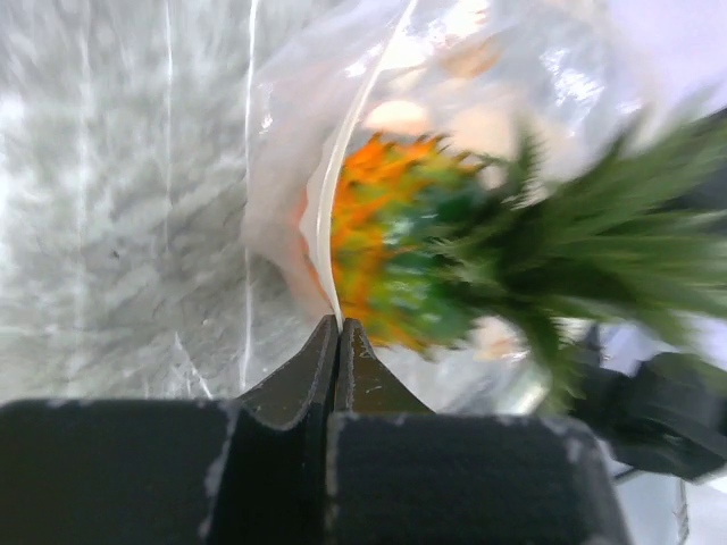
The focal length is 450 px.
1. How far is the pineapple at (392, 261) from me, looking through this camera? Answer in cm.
17.6
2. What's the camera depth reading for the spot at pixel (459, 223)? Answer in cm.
17.6
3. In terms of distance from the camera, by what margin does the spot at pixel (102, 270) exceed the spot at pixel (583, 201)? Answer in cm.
4.7
